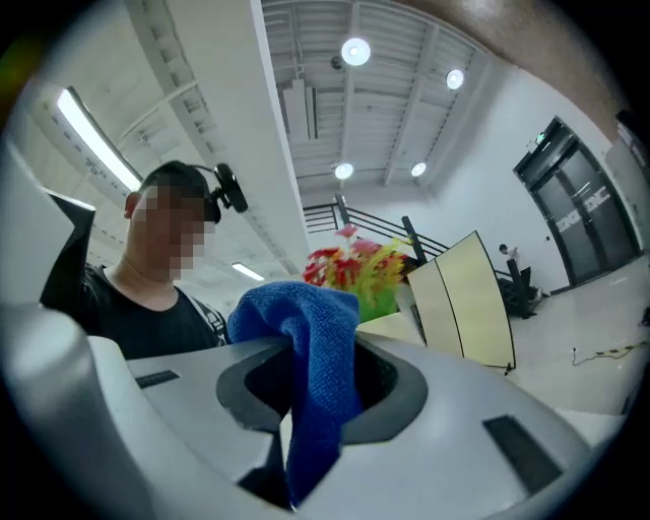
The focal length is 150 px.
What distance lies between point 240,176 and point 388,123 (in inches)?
195.53

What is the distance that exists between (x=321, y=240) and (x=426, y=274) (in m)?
2.263

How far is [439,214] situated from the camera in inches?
196.09

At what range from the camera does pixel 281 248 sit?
10.968 ft

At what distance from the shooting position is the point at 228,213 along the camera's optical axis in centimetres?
207.7

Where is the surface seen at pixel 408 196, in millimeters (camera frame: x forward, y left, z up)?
(5431, -3358, 2374)

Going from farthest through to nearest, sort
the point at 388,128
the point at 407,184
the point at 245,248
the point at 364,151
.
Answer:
the point at 407,184, the point at 364,151, the point at 388,128, the point at 245,248

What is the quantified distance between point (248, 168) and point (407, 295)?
15.592ft

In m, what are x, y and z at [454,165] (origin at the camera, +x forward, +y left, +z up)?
(3.819, -4.426, 3.103)

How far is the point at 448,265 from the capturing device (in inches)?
78.82

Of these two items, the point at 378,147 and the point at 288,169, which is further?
the point at 378,147

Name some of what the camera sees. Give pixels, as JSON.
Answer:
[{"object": "cloth", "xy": [310, 356]}, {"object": "flowers", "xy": [355, 265]}]

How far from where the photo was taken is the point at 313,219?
403.5cm

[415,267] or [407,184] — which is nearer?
[415,267]

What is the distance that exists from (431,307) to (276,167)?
3240 mm

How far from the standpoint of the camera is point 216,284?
4.725 meters

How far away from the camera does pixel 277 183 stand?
1.384 meters

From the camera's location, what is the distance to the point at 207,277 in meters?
4.482
